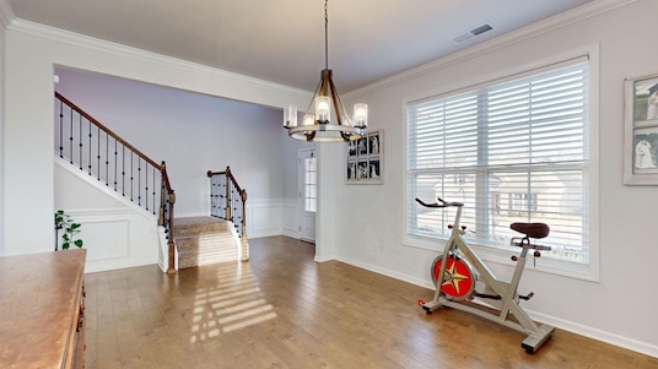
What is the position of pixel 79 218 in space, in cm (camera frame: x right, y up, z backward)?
(-350, -48, -440)

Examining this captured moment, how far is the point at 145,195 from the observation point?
6.16m

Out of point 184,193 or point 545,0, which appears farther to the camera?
point 184,193

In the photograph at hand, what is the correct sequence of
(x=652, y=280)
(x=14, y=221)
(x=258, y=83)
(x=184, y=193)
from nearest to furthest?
(x=652, y=280) < (x=14, y=221) < (x=258, y=83) < (x=184, y=193)

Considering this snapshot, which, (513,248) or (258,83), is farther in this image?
(258,83)

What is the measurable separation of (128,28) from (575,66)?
4.21 m

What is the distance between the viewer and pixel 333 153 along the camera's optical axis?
5.31 metres

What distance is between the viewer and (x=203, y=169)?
6848mm

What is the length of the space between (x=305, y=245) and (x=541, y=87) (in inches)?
194

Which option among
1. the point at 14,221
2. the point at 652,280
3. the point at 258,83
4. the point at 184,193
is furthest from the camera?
the point at 184,193

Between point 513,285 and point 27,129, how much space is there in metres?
4.73

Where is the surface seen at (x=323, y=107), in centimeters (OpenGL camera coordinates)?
(-4, 59, -241)

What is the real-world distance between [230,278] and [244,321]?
139 cm

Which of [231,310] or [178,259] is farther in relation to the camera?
[178,259]

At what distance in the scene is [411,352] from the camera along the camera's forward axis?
97.9 inches

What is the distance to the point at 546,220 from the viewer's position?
9.86 ft

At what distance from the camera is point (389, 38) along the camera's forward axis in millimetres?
3293

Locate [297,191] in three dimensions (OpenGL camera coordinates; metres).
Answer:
(-0.76, -0.18, -7.62)

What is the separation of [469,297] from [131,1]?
4.03 meters

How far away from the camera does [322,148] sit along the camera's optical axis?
5220 millimetres

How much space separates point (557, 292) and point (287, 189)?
601 cm

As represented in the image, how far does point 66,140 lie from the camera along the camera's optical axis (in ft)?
17.6

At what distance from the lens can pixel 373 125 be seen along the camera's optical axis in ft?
15.6
